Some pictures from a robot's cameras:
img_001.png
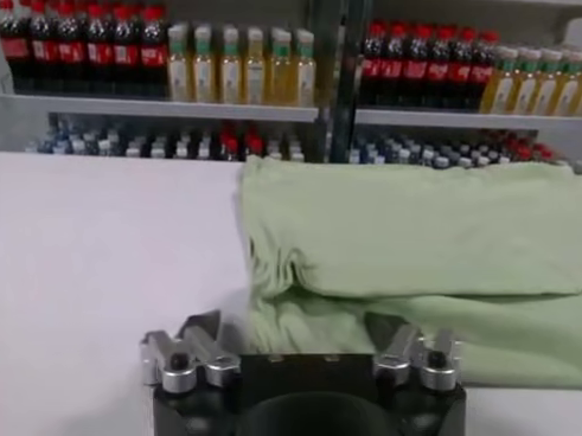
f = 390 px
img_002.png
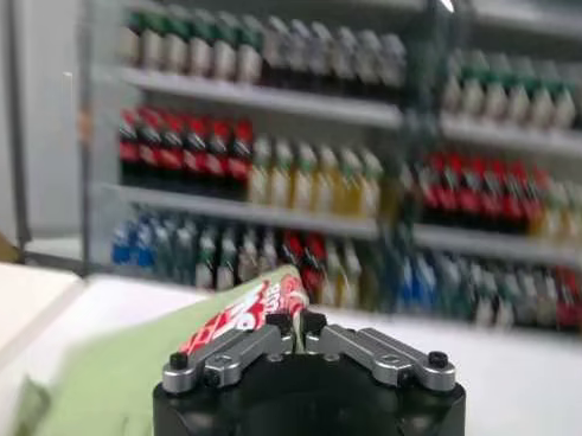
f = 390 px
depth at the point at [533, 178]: 1321 mm
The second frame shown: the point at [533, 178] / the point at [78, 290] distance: 1372 mm
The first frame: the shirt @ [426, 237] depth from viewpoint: 350 mm
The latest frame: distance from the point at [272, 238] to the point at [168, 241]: 366 mm
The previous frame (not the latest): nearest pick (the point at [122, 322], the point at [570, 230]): The point at [122, 322]
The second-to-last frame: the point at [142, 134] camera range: 1293 mm
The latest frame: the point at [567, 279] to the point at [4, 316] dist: 1650 mm
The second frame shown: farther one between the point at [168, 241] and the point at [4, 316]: The point at [168, 241]
